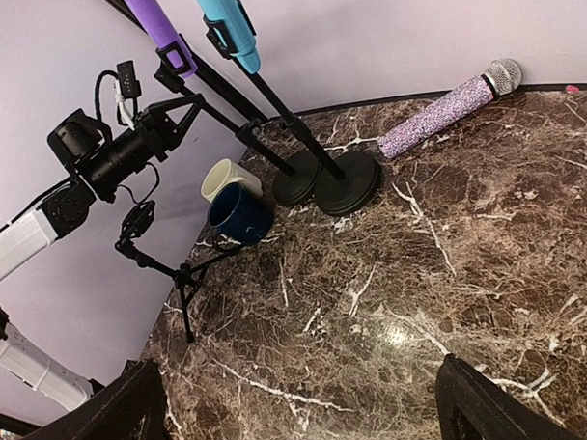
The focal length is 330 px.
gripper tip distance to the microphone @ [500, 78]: 45 centimetres
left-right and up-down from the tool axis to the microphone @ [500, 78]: 27 centimetres to the right, 10 centimetres up
